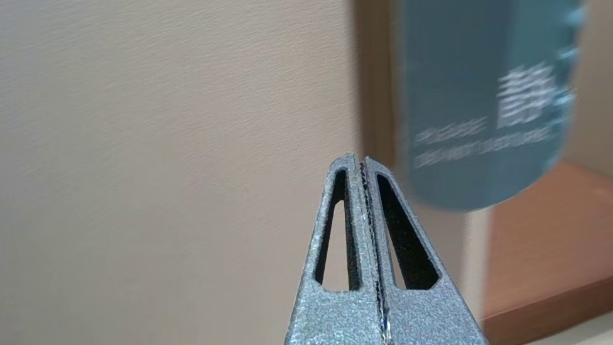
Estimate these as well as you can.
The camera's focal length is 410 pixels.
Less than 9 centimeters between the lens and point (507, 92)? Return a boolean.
False

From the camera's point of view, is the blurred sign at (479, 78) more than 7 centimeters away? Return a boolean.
True

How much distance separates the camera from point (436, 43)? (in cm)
Point (436, 43) has a depth from the camera of 17.2 centimeters.

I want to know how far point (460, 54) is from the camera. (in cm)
Relative to the camera, point (460, 54) sits at a depth of 17.5 centimeters.

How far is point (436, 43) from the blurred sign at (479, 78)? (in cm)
The segment joining point (436, 43) and the blurred sign at (479, 78) has a length of 2.7 centimeters.

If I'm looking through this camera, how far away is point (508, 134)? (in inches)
The range from the camera to point (508, 134) is 7.6 inches.

